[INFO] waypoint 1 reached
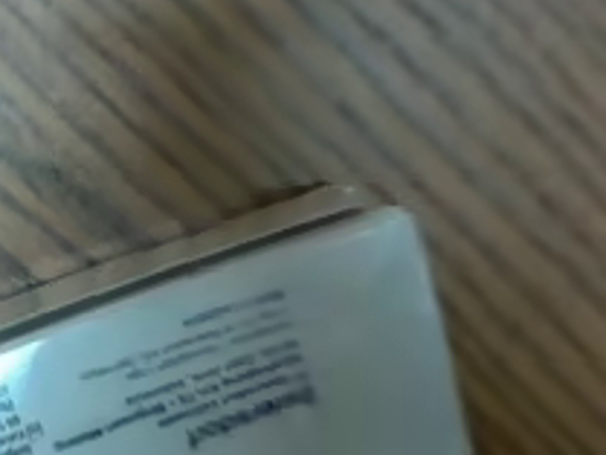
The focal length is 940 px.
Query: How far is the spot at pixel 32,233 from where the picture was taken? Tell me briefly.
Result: Depth: 5.1 inches.
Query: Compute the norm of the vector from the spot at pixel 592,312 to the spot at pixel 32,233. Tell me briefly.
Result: Straight line: 3.2 inches.
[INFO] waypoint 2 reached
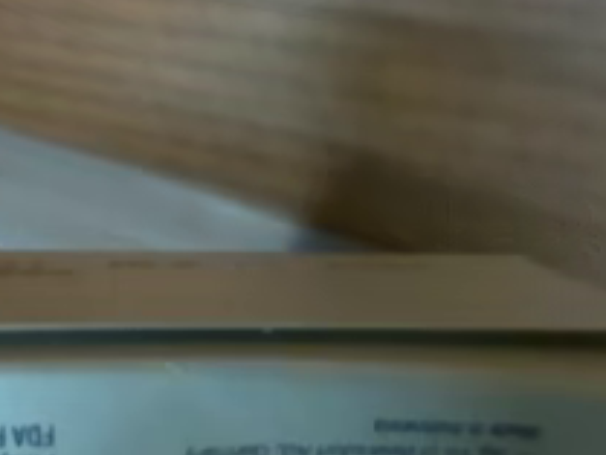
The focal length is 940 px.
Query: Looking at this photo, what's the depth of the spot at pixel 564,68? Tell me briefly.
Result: About 9.8 inches.
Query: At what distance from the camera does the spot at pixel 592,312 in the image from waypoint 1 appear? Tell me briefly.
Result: About 5.6 inches from the camera.
